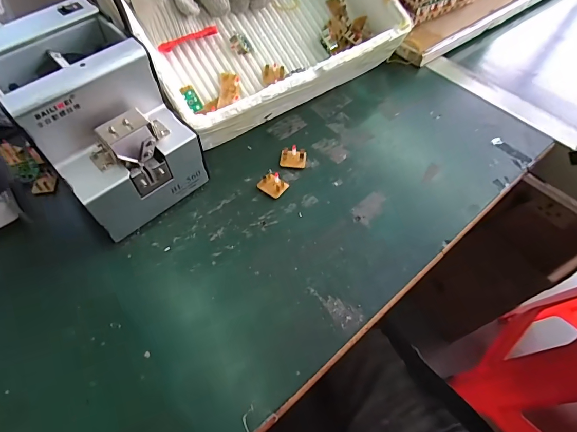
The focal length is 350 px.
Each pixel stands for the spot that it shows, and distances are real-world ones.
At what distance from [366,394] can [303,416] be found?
204 mm

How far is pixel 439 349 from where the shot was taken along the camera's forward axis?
108.8 cm

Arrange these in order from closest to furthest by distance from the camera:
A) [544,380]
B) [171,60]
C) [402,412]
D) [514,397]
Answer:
[171,60] → [402,412] → [544,380] → [514,397]

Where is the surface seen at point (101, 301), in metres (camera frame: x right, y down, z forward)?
(-0.180, 0.083, 0.334)

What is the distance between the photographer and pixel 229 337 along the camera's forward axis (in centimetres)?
32.6

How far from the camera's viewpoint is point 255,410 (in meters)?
0.290

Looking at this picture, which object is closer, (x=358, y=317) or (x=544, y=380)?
(x=358, y=317)

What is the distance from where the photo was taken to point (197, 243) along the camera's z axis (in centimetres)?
37.0

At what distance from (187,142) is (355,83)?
0.918 ft

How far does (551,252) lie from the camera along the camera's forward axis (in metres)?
0.744

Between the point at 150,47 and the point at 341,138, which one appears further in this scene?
the point at 341,138

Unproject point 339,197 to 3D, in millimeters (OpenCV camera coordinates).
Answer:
(58, -21, 404)

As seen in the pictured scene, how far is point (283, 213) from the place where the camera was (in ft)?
1.286

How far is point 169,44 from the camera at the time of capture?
0.424 meters

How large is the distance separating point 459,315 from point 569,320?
27.8cm

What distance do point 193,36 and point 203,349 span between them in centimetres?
36.7

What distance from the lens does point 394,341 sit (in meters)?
0.559

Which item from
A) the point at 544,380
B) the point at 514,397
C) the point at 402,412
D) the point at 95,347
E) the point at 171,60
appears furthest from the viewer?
the point at 514,397

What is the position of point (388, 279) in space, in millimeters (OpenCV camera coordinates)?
(99, 64, 353)

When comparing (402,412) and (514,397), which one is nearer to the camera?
(402,412)

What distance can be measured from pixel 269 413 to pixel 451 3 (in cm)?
60.1

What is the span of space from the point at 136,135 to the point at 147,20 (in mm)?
196

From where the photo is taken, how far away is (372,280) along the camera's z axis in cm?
35.2
